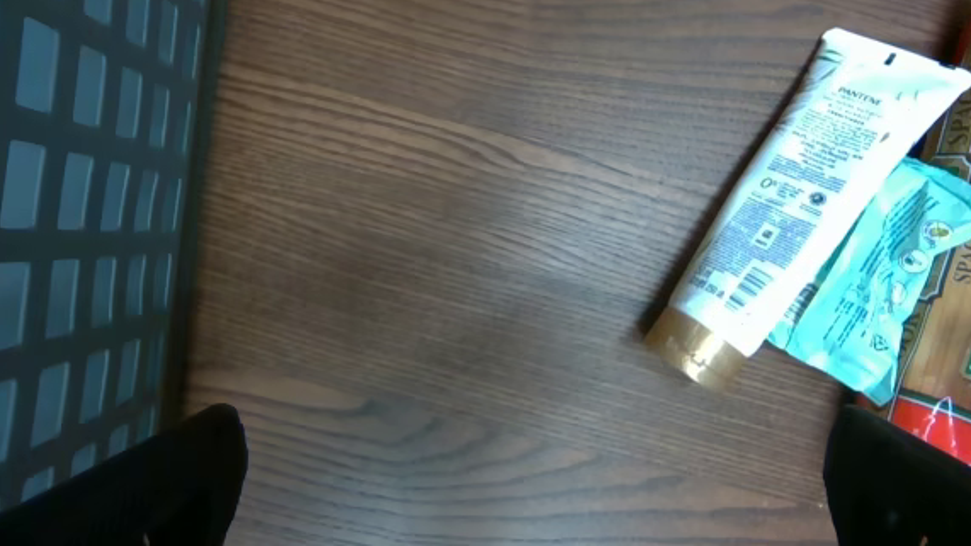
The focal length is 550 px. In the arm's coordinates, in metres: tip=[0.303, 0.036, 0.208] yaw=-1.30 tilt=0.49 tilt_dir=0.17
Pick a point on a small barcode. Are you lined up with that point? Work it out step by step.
Small barcode: pixel (755, 279)
Spot straight below the gripper: (504, 313)
Offset right in the picture ≈ 0.123 m
Offset up in the picture ≈ 0.021 m
Picture right, in the arm's axes = (cos(yaw), sin(yaw)) = (cos(-1.30), sin(-1.30)) = (0.267, -0.964)
Picture up, in the arm's axes = (-sin(yaw), cos(yaw)) = (0.964, 0.267)
Move = offset right · picture right + offset up · picture up = 0.123 · (0.267, -0.964) + 0.021 · (0.964, 0.267) = (0.053, -0.113) m
Target = tip + move = (0.303, 0.036) + (0.053, -0.113) = (0.356, -0.077) m
Distance to move = √(0.053² + (-0.113)²) = 0.125 m
Lined up (within 0.02 m)? 0.125 ≥ 0.02, so no
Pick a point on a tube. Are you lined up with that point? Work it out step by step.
Tube: pixel (876, 92)
Spot straight below the gripper: (504, 313)
Offset right in the picture ≈ 0.194 m
Offset up in the picture ≈ 0.118 m
Picture right, in the arm's axes = (cos(yaw), sin(yaw)) = (cos(-1.30), sin(-1.30)) = (0.267, -0.964)
Picture up, in the arm's axes = (-sin(yaw), cos(yaw)) = (0.964, 0.267)
Move = offset right · picture right + offset up · picture up = 0.194 · (0.267, -0.964) + 0.118 · (0.964, 0.267) = (0.166, -0.156) m
Target = tip + move = (0.303, 0.036) + (0.166, -0.156) = (0.469, -0.120) m
Distance to move = √(0.166² + (-0.156)²) = 0.228 m
Lined up (within 0.02 m)? 0.228 ≥ 0.02, so no
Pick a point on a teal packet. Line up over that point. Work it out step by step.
Teal packet: pixel (929, 211)
Spot straight below the gripper: (504, 313)
Offset right in the picture ≈ 0.215 m
Offset up in the picture ≈ 0.056 m
Picture right, in the arm's axes = (cos(yaw), sin(yaw)) = (cos(-1.30), sin(-1.30)) = (0.267, -0.964)
Picture up, in the arm's axes = (-sin(yaw), cos(yaw)) = (0.964, 0.267)
Move = offset right · picture right + offset up · picture up = 0.215 · (0.267, -0.964) + 0.056 · (0.964, 0.267) = (0.111, -0.192) m
Target = tip + move = (0.303, 0.036) + (0.111, -0.192) = (0.414, -0.156) m
Distance to move = √(0.111² + (-0.192)²) = 0.222 m
Already lined up (within 0.02 m)? 0.222 ≥ 0.02, so no
